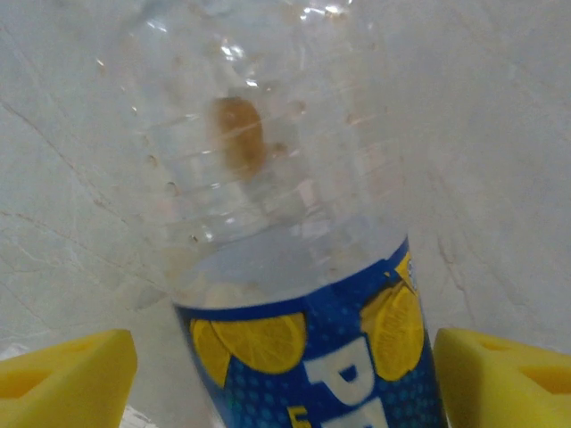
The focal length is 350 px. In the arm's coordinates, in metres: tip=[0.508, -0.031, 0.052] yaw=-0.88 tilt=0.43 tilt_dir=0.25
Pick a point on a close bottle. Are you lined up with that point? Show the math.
Close bottle: pixel (268, 178)
Going straight down, the gripper lands at: (283, 347)
Offset right in the image ≈ 0.000 m
Offset up in the image ≈ 0.045 m
Image right, in the arm's axes = (cos(yaw), sin(yaw)) = (cos(-0.88), sin(-0.88)) = (0.637, -0.771)
Image up, in the arm's axes = (-sin(yaw), cos(yaw)) = (0.771, 0.637)
Move = offset right × image right + offset up × image up = 0.000 × (0.637, -0.771) + 0.045 × (0.771, 0.637) = (0.035, 0.029) m
New position = tip + move = (0.508, -0.031) + (0.035, 0.029) = (0.543, -0.002) m
Distance to move = √(0.035² + 0.029²) = 0.045 m
Lined up (within 0.02 m)? 0.045 ≥ 0.02, so no
